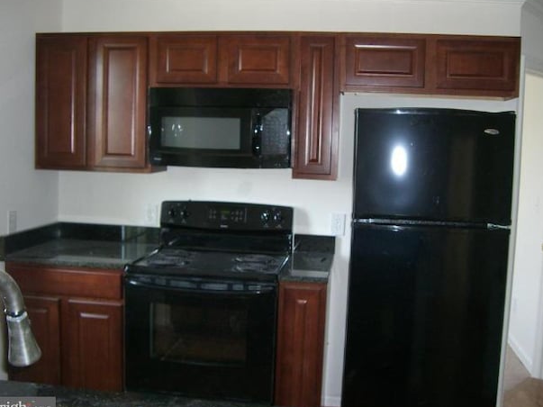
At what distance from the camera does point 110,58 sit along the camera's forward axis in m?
2.96

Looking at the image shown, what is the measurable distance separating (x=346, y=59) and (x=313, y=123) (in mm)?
363

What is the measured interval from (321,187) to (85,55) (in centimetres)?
150

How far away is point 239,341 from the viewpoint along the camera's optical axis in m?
2.64

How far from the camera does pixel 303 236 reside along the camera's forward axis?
3163mm

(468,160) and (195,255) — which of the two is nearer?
(468,160)

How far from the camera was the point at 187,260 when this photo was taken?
114 inches

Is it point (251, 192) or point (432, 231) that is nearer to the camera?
point (432, 231)

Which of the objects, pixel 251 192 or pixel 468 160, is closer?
pixel 468 160

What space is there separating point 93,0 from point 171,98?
853 mm

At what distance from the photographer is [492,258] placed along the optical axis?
8.68 ft

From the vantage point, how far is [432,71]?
9.00 ft

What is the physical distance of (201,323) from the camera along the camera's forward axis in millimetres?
2658

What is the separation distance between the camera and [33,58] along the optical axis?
3.01 metres

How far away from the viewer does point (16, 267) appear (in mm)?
2832

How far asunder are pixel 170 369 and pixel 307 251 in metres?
1.01

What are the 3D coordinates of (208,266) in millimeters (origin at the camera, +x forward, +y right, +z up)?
(2790, -324, -322)

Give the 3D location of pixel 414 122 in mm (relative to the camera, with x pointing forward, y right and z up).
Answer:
(2585, 683, 384)

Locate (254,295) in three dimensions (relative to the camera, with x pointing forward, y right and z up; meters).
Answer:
(2.60, -0.08, -0.44)

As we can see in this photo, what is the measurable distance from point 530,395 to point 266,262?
6.36ft

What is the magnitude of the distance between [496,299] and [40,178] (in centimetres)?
258
